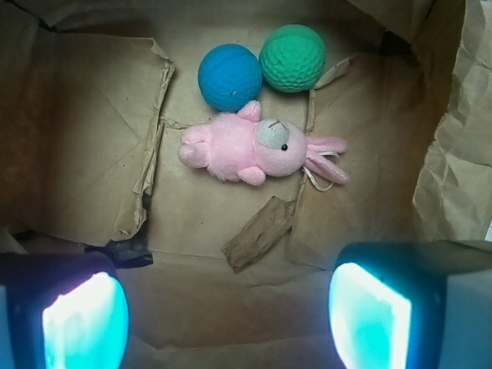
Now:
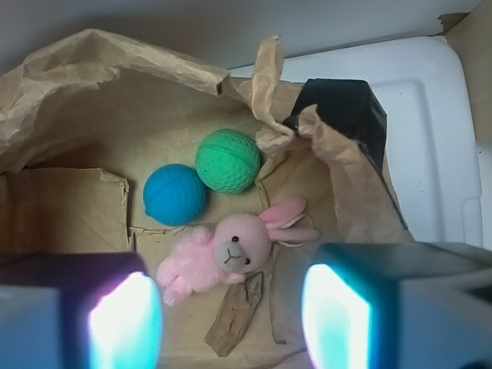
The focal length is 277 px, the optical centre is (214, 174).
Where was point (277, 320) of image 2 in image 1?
[294, 238]
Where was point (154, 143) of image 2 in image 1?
[208, 35]
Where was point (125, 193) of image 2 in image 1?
[168, 77]
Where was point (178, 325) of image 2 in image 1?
[187, 231]
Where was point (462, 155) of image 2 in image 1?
hidden
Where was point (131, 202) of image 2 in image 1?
[168, 91]
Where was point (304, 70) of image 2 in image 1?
hidden
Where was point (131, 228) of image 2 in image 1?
[162, 118]
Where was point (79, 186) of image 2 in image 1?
[113, 61]
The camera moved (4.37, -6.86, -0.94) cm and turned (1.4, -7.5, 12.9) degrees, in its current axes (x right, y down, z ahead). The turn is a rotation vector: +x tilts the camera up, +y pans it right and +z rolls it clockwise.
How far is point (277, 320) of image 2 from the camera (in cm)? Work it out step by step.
Same point in image 1: (294, 238)
Lens distortion: small
Without the rotation = (294, 238) rotated by (-1.4, 7.5, -12.9) degrees = (349, 224)
Parallax in y = 224 - 320 = -96 px
Pixels from centre = 224 - 174 = 50 px
Depth = (focal length * move down - pixels from centre * move ahead) / parallax = (277 * (-6.86) - 50 * (-0.94)) / (-96) = (-1900.22 - (-47)) / (-96) = -1853.22 / (-96) = 19.3 cm
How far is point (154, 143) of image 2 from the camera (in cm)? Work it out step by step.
Same point in image 1: (208, 35)
Lens distortion: small
Without the rotation = (208, 35) rotated by (-1.4, 7.5, -12.9) degrees = (214, 44)
Parallax in y = 44 - 143 = -99 px
Pixels from centre = 44 - 174 = -130 px
Depth = (focal length * move down - pixels from centre * move ahead) / parallax = (277 * (-6.86) - (-130) * (-0.94)) / (-99) = (-1900.22 - 122.2) / (-99) = -2022.42 / (-99) = 20.4 cm
